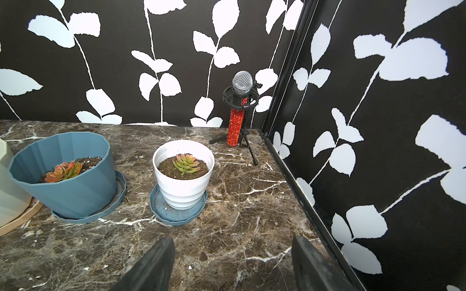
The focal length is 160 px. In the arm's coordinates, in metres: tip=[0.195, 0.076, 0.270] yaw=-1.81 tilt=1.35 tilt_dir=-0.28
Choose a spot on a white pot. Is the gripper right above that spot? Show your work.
White pot: pixel (185, 191)
Spot straight below the gripper: below the image
Offset right in the image ≈ -0.065 m
Offset up in the image ≈ 0.163 m
Image right, in the arm's axes = (cos(yaw), sin(yaw)) = (cos(-1.81), sin(-1.81)) = (-0.237, -0.972)
Image up, in the arm's axes = (-sin(yaw), cos(yaw)) = (0.972, -0.237)
Move = offset right * image right + offset up * image up = -0.065 * (-0.237, -0.972) + 0.163 * (0.972, -0.237) = (0.174, 0.025) m
Goal = tip + move = (0.195, 0.076) + (0.174, 0.025) = (0.369, 0.101) m
Length of the move = sqrt(0.174^2 + 0.025^2) = 0.176 m
Lined up (within 0.02 m)? 0.176 >= 0.02, so no
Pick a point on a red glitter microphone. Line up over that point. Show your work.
Red glitter microphone: pixel (237, 120)
Spot straight below the gripper: below the image
Offset right in the image ≈ 0.039 m
Offset up in the image ≈ 0.389 m
Image right, in the arm's axes = (cos(yaw), sin(yaw)) = (cos(-1.81), sin(-1.81)) = (-0.237, -0.972)
Image up, in the arm's axes = (-sin(yaw), cos(yaw)) = (0.972, -0.237)
Move = offset right * image right + offset up * image up = 0.039 * (-0.237, -0.972) + 0.389 * (0.972, -0.237) = (0.369, -0.130) m
Goal = tip + move = (0.195, 0.076) + (0.369, -0.130) = (0.564, -0.054) m
Length of the move = sqrt(0.369^2 + (-0.130)^2) = 0.391 m
Already lined up (within 0.02 m)? 0.391 >= 0.02, so no
